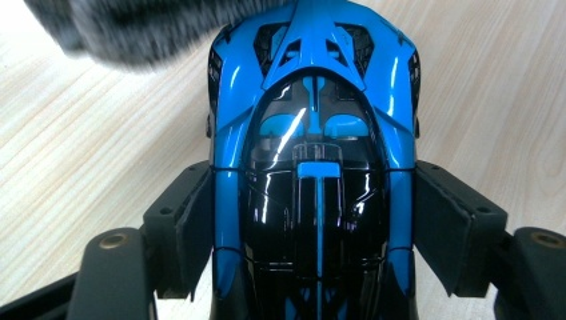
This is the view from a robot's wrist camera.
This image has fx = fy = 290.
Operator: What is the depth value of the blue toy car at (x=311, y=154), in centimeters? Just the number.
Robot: 7.5
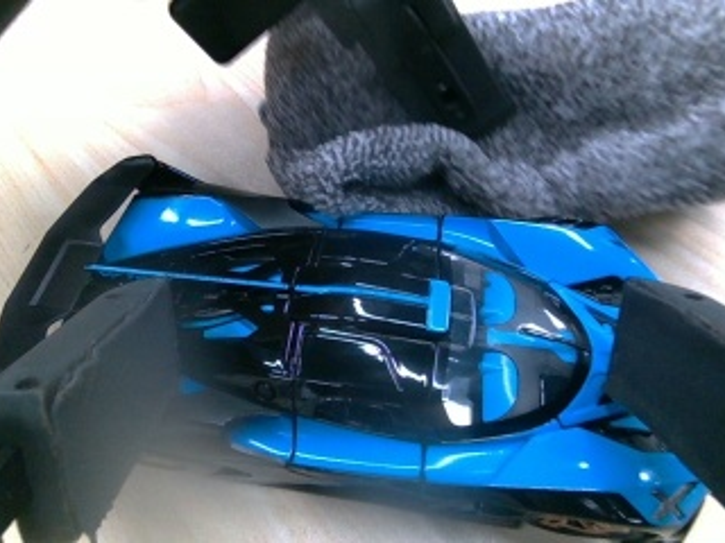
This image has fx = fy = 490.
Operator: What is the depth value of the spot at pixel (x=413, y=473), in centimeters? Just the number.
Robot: 9.0
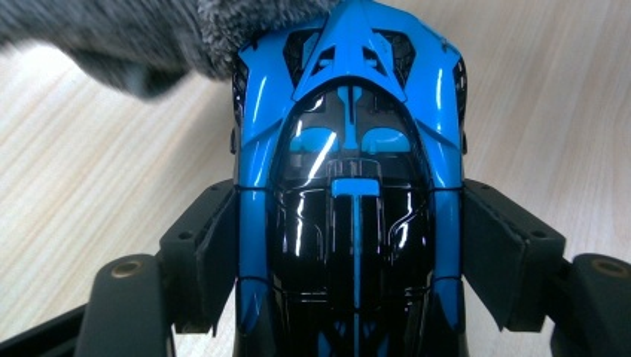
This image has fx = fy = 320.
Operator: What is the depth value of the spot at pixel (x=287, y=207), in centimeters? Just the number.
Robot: 7.6
